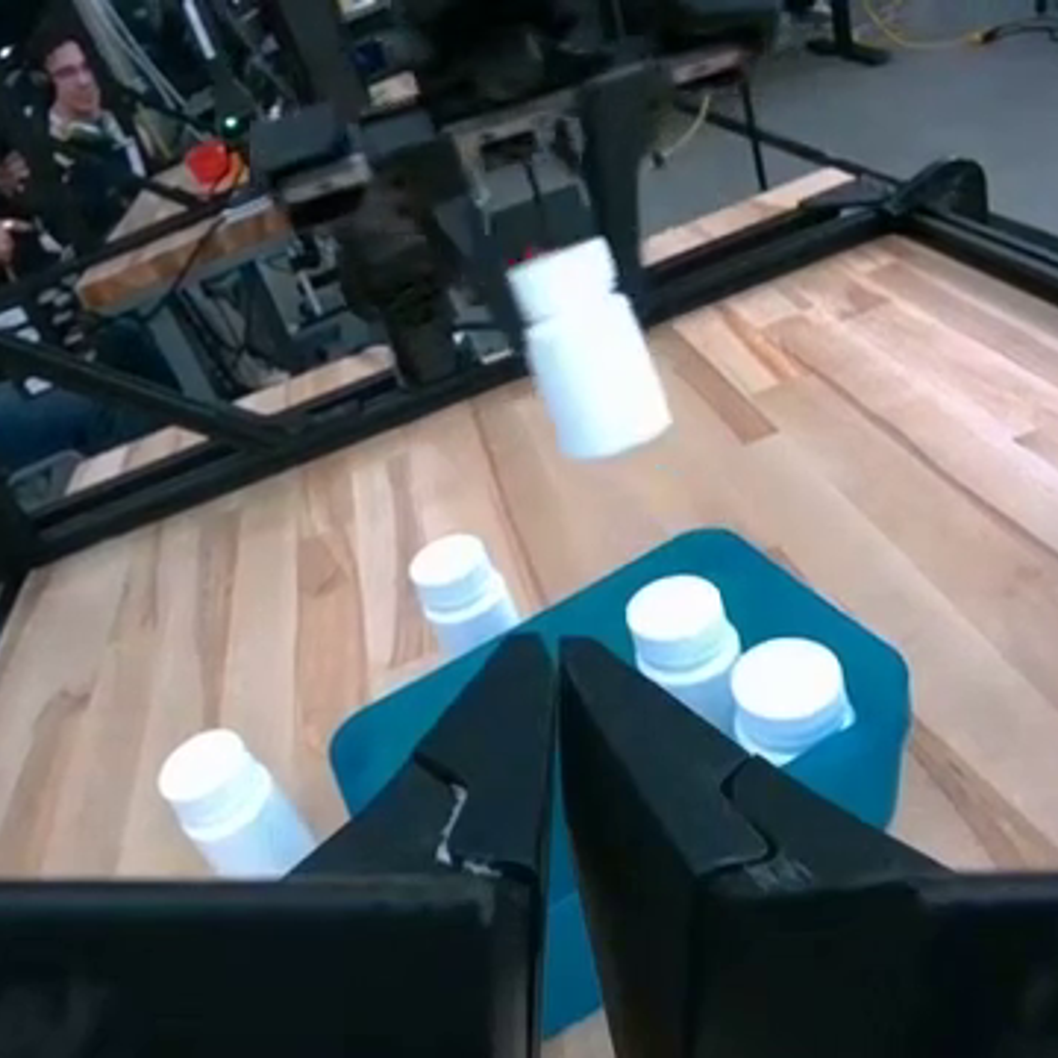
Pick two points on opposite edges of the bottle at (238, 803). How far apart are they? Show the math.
True span ≈ 3.7 cm
Edge pixels: (192, 837), (271, 781)
Apparent span = √((271 − 192)² + (837 − 781)²) = 97 px
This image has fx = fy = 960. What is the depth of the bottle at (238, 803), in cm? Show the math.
Distance from the camera = focal length × true span ÷ apparent span = 960 × 3.7 ÷ 97 = 36.6 cm
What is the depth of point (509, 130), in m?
0.342
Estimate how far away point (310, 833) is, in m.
0.424
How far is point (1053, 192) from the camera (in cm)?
253.2
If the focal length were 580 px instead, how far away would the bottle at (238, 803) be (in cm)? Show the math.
Distance from the camera = focal length × true span ÷ apparent span = 580 × 3.7 ÷ 97 = 22.1 cm
